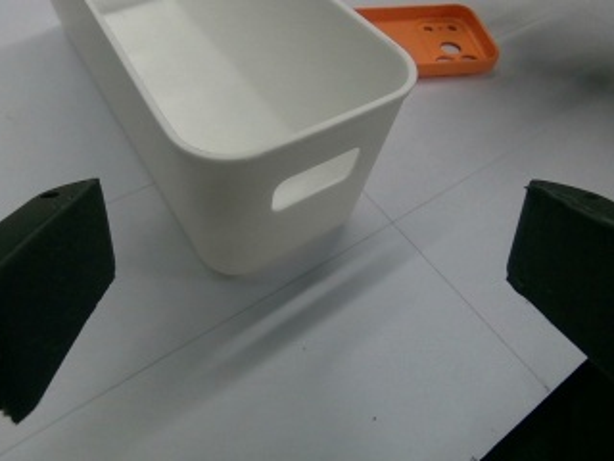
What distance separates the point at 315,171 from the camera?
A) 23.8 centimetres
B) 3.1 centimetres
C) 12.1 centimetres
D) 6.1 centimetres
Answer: A)
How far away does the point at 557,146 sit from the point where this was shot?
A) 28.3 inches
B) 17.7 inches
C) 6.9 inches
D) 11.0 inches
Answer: D)
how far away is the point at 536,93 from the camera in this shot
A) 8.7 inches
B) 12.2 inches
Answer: B)
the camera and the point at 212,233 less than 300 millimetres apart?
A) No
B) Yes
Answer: B)
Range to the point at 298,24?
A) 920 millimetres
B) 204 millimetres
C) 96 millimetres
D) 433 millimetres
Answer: B)
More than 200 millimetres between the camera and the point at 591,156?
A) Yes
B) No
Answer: A)
